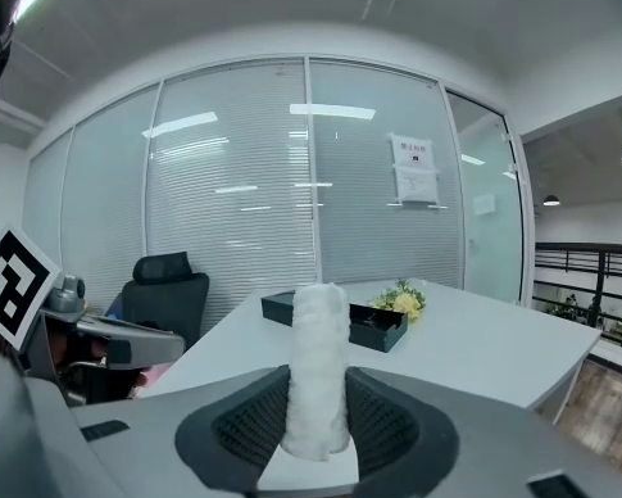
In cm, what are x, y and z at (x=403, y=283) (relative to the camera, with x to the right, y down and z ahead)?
(36.5, 12.9, 71.2)

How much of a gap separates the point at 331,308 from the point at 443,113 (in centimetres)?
203.9

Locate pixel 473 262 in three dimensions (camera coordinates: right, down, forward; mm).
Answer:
(1367, 81, 1338)

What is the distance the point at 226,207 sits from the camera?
44.77 inches

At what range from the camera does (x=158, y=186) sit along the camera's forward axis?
110.1 cm

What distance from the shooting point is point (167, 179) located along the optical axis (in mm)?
1107

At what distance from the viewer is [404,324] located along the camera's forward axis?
0.424m

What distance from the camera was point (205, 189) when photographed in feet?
3.702

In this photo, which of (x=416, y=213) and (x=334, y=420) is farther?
(x=416, y=213)

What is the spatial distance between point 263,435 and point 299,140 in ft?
4.505

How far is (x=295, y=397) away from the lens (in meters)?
0.086

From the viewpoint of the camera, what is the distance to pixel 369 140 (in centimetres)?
123.4

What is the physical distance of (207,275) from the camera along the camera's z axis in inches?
40.78

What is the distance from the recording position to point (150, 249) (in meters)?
1.085

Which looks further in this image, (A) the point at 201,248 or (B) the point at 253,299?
(A) the point at 201,248

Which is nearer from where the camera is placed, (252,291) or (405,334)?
(405,334)

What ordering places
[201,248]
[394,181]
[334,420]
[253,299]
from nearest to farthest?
1. [334,420]
2. [253,299]
3. [201,248]
4. [394,181]

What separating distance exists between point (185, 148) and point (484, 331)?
5.673 ft

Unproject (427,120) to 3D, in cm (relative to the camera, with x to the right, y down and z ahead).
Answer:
(91.8, -106.1, 129.1)

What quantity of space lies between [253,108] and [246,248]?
954mm

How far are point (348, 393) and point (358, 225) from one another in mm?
1175

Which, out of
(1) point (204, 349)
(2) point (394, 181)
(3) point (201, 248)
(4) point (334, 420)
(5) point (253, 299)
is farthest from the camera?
(2) point (394, 181)

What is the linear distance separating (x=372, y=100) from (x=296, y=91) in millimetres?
551
